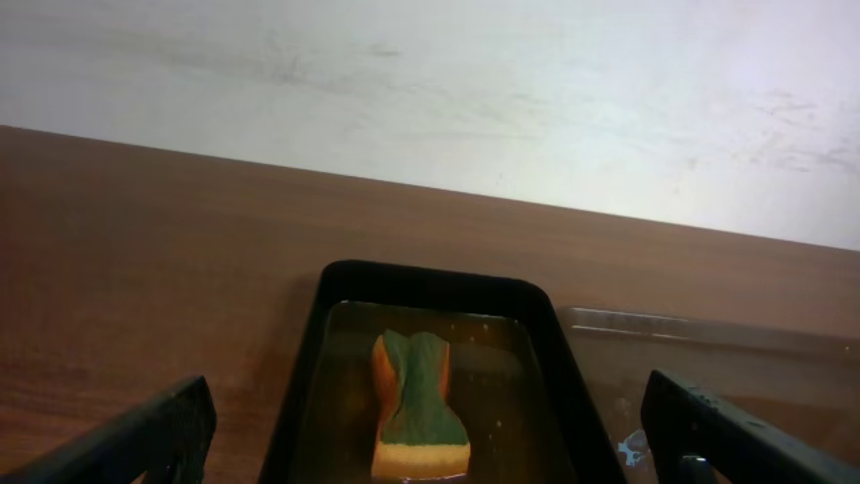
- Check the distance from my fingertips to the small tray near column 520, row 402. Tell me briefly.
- The gap is 24.1 centimeters.
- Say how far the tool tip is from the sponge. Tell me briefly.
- The gap is 16.6 centimeters.
